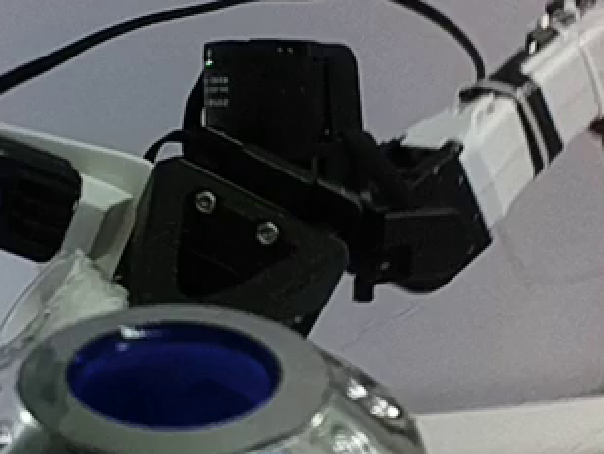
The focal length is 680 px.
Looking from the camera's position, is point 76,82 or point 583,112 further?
point 76,82

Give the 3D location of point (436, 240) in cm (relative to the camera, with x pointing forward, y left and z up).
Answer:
(31.4, -6.4, -0.7)

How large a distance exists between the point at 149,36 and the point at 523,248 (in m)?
0.501

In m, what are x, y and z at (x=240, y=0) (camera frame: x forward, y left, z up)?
(0.724, 0.064, 0.252)

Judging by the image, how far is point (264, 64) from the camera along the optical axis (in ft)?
0.915

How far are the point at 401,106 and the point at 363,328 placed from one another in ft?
0.899

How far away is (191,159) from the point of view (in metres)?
0.222

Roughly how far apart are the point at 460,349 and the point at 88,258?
0.663 metres

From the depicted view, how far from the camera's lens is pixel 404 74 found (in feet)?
2.353

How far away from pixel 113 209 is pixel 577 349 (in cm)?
70.1

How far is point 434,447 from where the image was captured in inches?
29.31

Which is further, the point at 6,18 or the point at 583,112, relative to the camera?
the point at 6,18

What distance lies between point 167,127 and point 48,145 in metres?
0.588

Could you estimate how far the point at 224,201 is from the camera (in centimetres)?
20.1

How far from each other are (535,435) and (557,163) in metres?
0.304

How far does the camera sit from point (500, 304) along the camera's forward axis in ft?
2.549

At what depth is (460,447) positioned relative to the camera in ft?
2.410

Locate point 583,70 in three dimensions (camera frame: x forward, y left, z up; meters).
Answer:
(0.383, -0.174, 0.093)

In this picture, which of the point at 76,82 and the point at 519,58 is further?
the point at 76,82

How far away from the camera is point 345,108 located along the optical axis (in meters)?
0.308

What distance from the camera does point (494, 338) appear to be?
2.596ft
